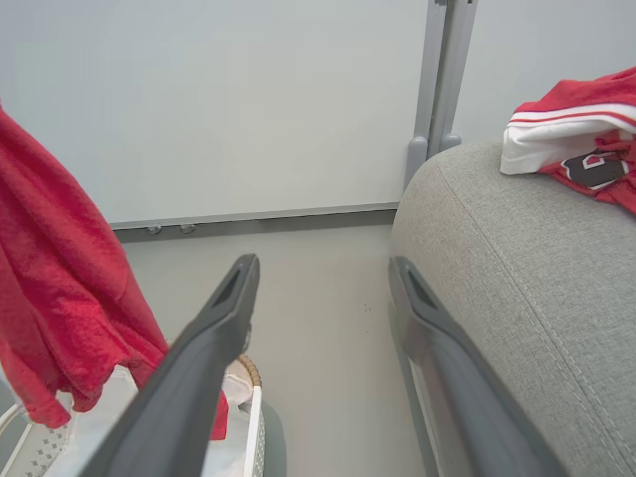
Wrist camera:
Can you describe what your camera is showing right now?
My two dark gripper fingers reach out over a plain grey floor, with white panels in the background. Red fabric hangs on the left above a white basket. On the right, a red garment with white trim lies on a grey upholstered piece of furniture.
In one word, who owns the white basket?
Unknown
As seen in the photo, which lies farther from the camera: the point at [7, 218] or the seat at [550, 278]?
The seat.
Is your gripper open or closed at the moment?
It's open
